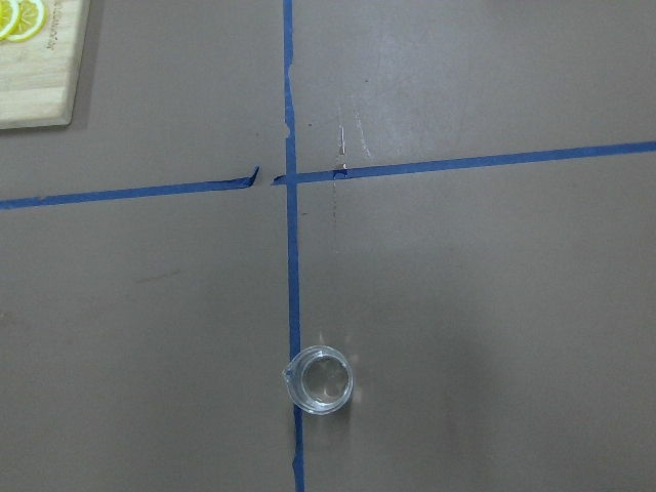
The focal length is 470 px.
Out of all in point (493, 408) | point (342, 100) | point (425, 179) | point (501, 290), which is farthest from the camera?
point (342, 100)

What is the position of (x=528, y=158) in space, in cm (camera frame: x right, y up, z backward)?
(18.8, 8.1, -44.7)

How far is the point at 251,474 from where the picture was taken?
0.40m

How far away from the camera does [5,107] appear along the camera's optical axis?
0.50m

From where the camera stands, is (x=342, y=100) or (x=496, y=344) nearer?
(x=496, y=344)

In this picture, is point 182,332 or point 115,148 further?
point 115,148

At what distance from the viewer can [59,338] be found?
443 mm

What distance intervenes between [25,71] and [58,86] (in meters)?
0.05

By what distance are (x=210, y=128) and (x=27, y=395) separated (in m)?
0.30

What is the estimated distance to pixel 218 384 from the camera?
0.42 m

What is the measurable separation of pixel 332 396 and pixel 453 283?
144 mm

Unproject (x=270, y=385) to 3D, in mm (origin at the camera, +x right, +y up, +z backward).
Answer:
(-52, -123, -413)

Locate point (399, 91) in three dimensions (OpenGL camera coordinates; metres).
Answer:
(0.071, 0.154, -0.479)

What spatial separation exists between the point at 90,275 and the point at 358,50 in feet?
1.15

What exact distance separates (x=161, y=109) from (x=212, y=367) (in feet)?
0.90

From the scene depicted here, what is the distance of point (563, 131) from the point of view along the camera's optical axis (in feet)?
1.48

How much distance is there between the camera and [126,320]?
0.44 metres

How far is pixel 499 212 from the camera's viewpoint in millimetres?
435

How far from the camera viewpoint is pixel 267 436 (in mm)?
402

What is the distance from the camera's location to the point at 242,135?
48.3 cm

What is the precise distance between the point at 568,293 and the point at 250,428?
0.30 m

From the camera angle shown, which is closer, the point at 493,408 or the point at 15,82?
the point at 493,408

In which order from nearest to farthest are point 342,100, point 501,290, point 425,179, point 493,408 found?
point 493,408 < point 501,290 < point 425,179 < point 342,100
